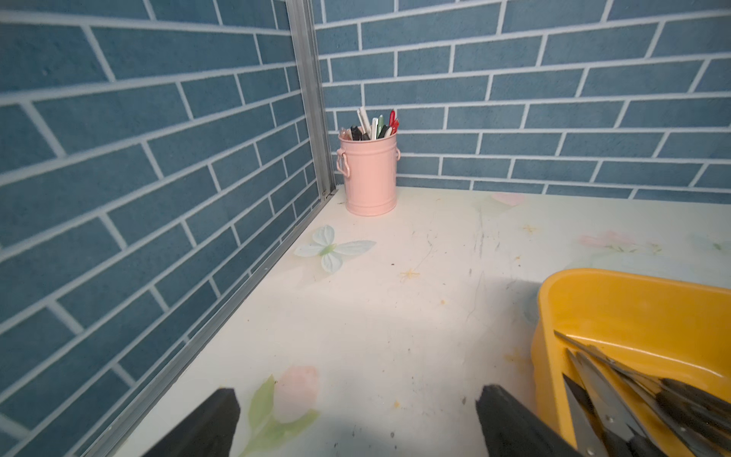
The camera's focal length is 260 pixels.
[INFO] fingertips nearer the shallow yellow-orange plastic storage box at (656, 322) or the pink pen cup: The shallow yellow-orange plastic storage box
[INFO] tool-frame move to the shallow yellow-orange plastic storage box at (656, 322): Right 233 mm, down 52 mm, forward 89 mm
